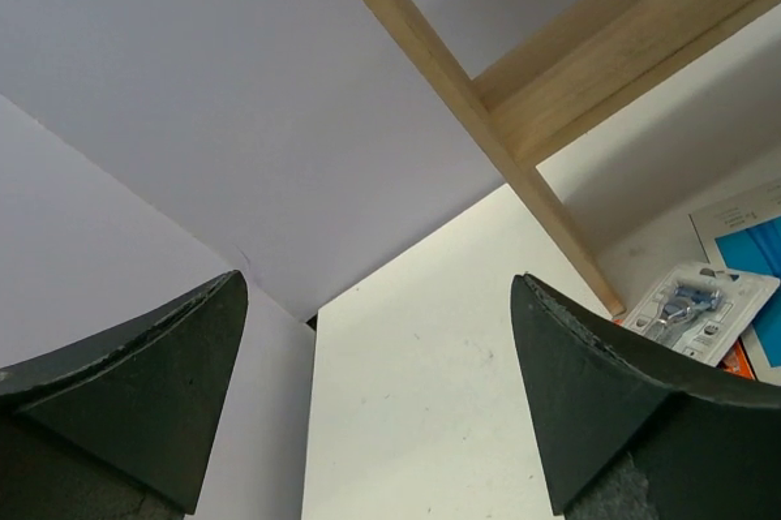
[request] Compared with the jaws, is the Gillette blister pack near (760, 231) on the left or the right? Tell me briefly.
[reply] Hmm, right.
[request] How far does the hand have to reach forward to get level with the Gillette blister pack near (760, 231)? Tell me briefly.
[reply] 188 mm ahead.
